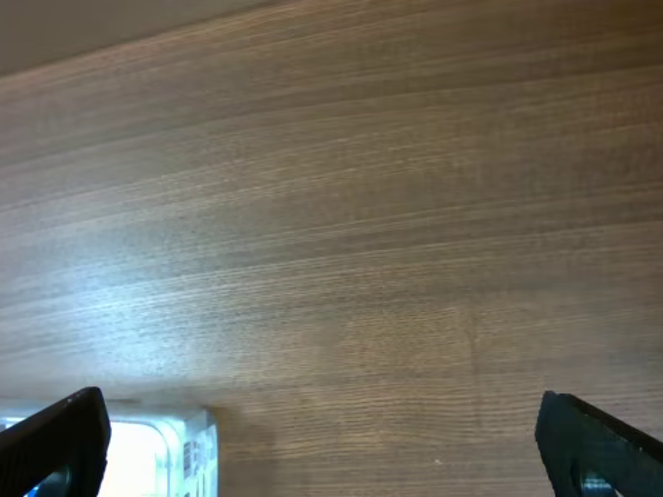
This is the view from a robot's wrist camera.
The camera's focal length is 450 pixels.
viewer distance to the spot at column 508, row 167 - 34.7 cm
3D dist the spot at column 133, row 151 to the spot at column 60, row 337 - 17.8 cm
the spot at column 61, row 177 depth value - 41.8 cm
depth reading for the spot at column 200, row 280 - 37.8 cm
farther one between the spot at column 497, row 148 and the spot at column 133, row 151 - The spot at column 133, row 151
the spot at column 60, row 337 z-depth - 39.3 cm
